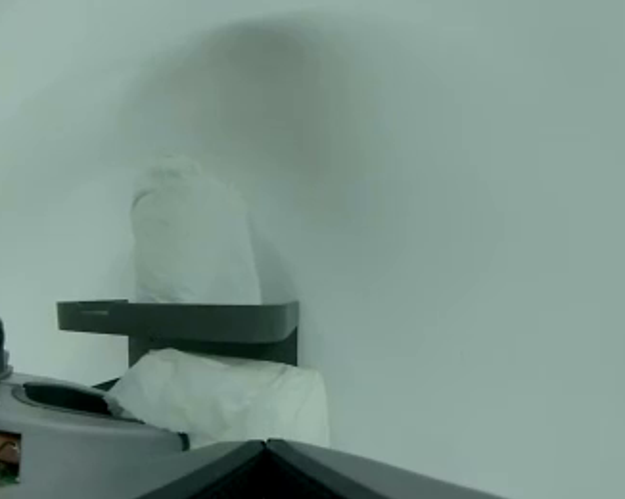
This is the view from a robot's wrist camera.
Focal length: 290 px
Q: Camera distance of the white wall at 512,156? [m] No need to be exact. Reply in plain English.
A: In this image, the depth of the white wall at 512,156 is roughly 0.24 m.
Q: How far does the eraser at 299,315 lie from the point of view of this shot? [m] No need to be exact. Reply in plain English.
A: There isn't an eraser in this view.
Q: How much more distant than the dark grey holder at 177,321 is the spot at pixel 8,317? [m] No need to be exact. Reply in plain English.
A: Relative to the camera, the spot at pixel 8,317 is deeper than the dark grey holder at 177,321 by 0.09 m.
